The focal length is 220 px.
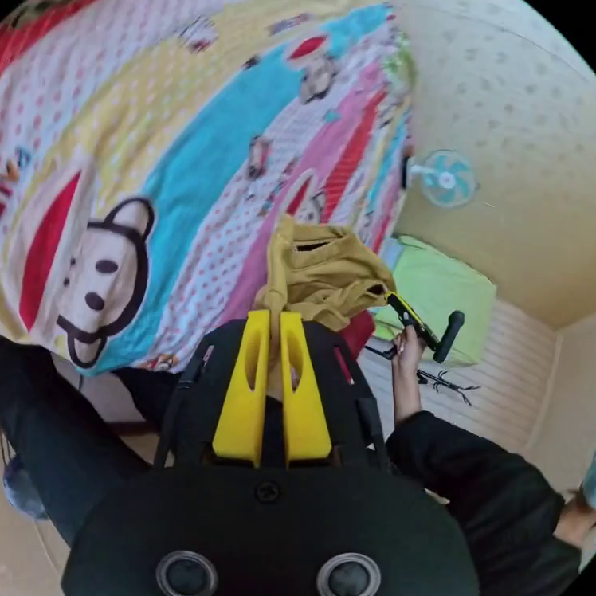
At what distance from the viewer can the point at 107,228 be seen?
0.574 ft

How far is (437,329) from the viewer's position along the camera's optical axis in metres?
1.88

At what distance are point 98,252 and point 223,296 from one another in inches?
8.22

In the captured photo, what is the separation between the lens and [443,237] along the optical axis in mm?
1856

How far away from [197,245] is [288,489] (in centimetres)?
31.6

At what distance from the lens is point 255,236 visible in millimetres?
394

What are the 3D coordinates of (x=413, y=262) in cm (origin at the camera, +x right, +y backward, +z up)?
(115.2, -209.6, 36.6)

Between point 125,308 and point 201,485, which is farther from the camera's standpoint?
point 125,308

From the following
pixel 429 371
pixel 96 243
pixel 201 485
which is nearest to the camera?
pixel 201 485

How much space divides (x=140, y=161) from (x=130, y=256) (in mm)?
107

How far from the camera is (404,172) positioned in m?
1.20

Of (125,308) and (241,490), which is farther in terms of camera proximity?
(125,308)

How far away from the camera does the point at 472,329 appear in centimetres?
179.9

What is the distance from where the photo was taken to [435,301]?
1.96 m

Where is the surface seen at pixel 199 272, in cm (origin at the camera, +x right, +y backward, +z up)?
(-14.5, -31.3, 3.9)

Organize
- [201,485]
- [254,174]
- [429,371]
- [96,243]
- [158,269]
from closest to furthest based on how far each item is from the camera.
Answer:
[201,485]
[96,243]
[158,269]
[254,174]
[429,371]

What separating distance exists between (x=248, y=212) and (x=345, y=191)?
38.9cm

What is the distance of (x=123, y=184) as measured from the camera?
0.18 m

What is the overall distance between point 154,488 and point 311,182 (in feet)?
1.80

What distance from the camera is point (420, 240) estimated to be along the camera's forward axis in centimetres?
209.7

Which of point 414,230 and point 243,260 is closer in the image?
point 243,260

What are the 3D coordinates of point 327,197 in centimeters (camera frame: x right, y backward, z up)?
(8.1, -56.2, 26.5)

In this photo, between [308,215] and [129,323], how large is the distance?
1.425 ft
